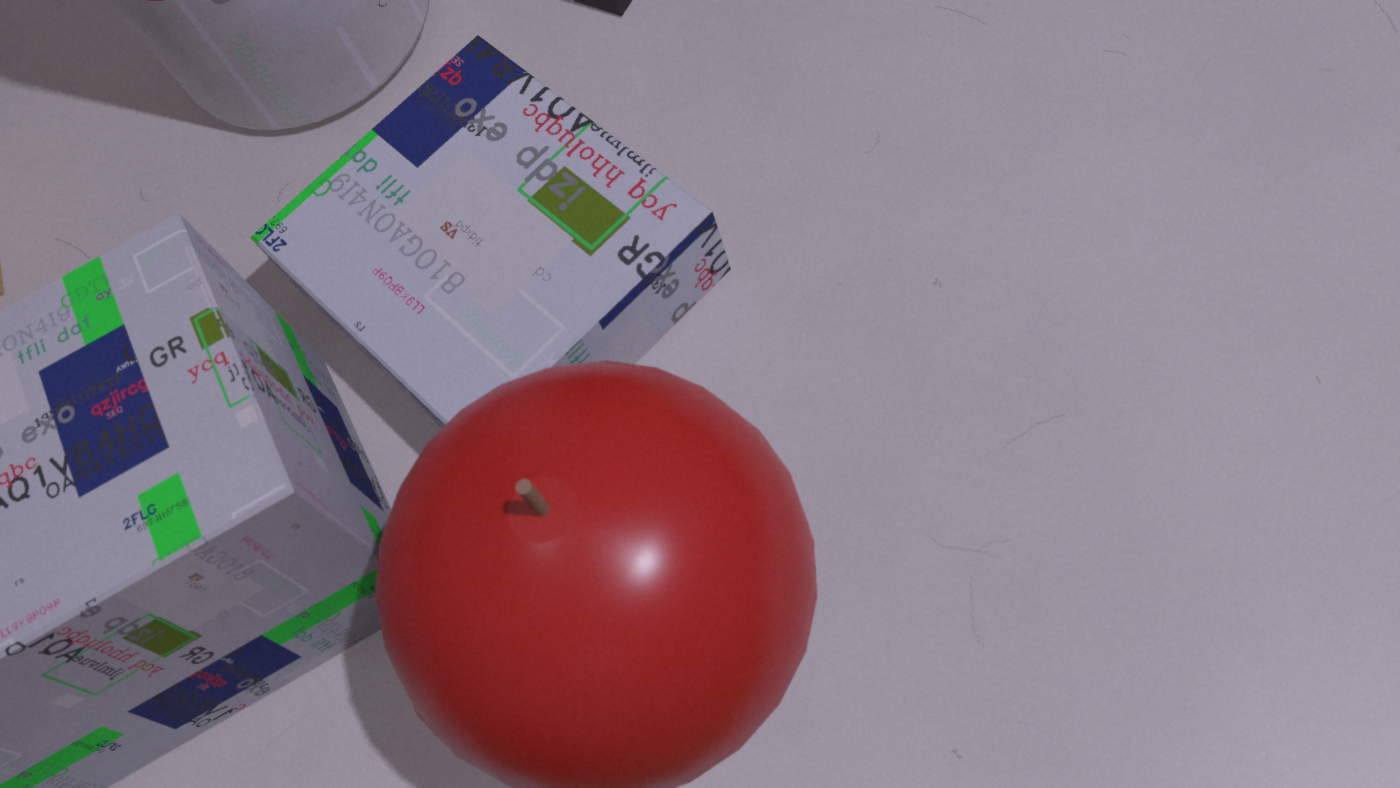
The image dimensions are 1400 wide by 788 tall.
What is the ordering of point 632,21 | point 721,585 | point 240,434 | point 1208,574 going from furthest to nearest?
point 632,21 > point 1208,574 > point 240,434 > point 721,585

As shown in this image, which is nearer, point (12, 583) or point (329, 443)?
point (12, 583)

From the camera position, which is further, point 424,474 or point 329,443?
point 329,443

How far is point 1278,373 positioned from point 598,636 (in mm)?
160

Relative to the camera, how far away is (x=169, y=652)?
0.252 meters

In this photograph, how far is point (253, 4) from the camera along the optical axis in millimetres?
311

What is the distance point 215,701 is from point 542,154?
0.454ft

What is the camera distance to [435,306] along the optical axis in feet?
0.952

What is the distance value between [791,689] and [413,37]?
200 millimetres

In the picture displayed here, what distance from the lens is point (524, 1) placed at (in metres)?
0.360

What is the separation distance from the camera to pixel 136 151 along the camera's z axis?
362 mm

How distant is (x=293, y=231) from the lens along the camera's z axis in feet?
1.004

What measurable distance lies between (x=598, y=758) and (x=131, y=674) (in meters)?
0.099

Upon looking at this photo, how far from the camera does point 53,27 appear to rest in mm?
389

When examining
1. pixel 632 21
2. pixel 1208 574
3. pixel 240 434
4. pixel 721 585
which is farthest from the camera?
pixel 632 21

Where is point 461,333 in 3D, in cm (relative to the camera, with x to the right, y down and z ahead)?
(-5.2, -1.3, 28.6)

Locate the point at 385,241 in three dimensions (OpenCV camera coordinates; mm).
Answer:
(-71, -35, 300)

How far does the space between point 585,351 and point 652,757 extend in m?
0.099

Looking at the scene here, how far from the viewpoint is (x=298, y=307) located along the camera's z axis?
1.083 ft

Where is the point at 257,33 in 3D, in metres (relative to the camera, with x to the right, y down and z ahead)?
(-0.106, -0.087, 0.318)

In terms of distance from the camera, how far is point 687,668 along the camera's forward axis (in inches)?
8.30

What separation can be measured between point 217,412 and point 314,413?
0.041 meters

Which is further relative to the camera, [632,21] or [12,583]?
[632,21]
